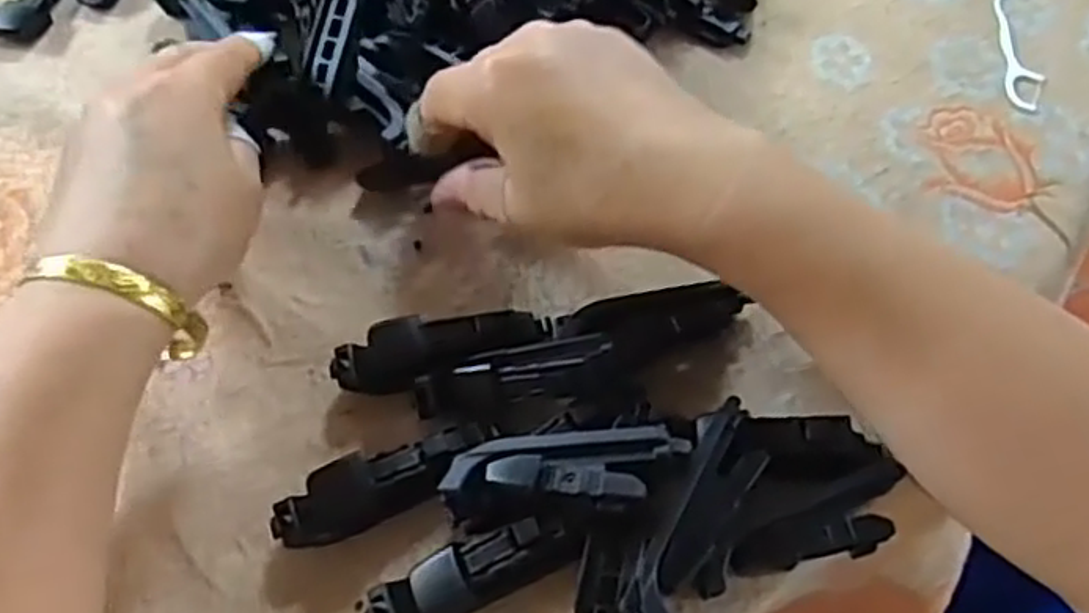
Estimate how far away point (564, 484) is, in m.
0.272
